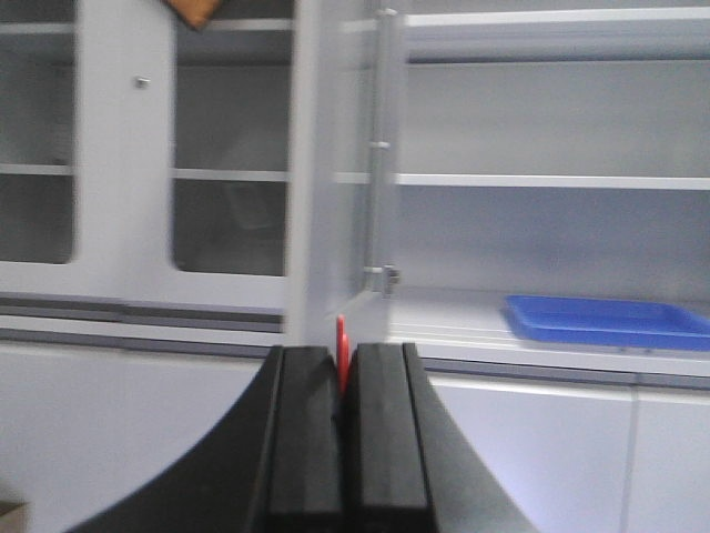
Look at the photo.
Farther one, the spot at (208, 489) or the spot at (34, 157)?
The more distant is the spot at (34, 157).
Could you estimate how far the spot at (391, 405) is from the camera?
8.9 centimetres.
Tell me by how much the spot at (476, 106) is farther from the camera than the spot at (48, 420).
26.5 centimetres more distance.
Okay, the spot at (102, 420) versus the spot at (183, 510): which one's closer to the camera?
The spot at (183, 510) is closest.
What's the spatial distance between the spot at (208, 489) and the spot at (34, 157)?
I get 118.3 centimetres.
